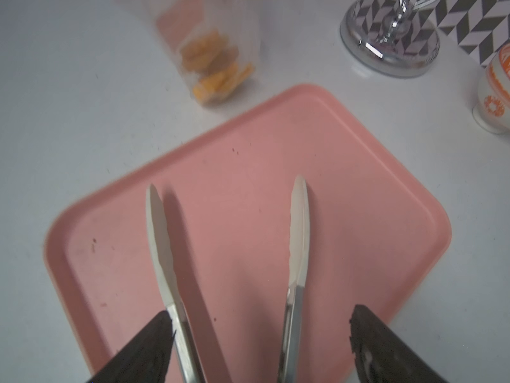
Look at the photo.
Should the jaws be shifted right to match up with the pink tray seen at (374, 206)? Yes or no? -> Yes.
Along the direction of approach, how far does the pink tray seen at (374, 206) lie ahead of the tips? -> Approximately 5.3 inches.
